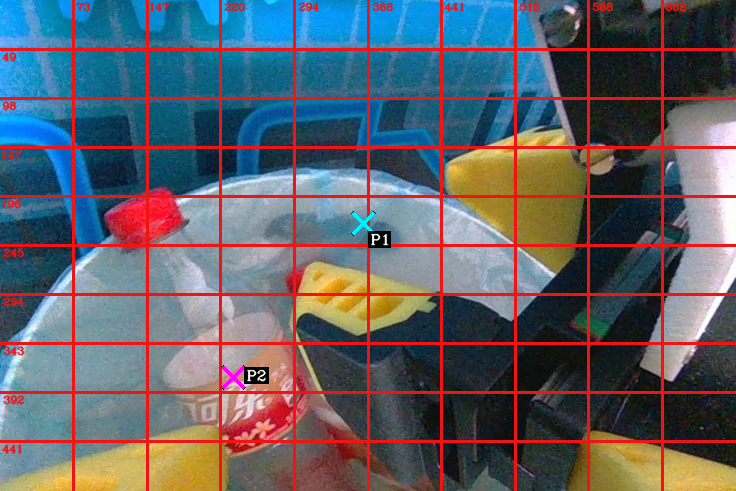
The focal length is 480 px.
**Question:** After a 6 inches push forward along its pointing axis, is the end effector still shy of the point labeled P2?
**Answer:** no

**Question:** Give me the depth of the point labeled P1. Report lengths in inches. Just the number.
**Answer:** 12.2

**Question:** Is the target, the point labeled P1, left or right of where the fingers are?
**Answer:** left

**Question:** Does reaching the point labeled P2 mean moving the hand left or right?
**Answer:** left

